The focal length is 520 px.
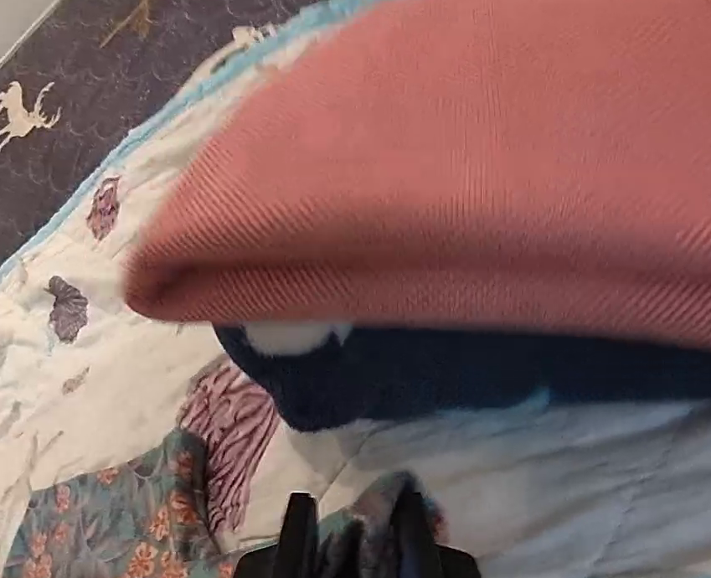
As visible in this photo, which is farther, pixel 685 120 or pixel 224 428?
pixel 224 428

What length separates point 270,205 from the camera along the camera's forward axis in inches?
4.64

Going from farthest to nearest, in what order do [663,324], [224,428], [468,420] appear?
1. [224,428]
2. [468,420]
3. [663,324]

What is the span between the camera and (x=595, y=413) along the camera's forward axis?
144 millimetres

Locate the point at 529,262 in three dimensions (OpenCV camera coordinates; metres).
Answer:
(0.034, -0.006, 0.099)

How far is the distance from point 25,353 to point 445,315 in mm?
810

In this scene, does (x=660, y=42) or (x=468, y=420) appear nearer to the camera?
(x=660, y=42)

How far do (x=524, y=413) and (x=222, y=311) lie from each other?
9.8 centimetres

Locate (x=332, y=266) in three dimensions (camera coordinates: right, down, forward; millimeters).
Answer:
(-5, -5, 116)

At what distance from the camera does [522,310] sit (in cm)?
10.5

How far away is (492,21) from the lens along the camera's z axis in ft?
0.440

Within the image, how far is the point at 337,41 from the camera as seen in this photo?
6.29 inches

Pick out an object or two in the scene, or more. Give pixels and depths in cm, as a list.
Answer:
- folded pink garment [521, 165]: 10.3 cm
- floral garment [101, 542]: 20.8 cm

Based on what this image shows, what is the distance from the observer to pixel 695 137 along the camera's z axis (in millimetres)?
94

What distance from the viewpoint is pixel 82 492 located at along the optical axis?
0.249 m

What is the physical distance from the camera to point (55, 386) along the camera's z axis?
574 millimetres

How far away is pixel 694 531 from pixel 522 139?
0.360ft

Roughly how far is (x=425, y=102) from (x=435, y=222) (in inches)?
1.43
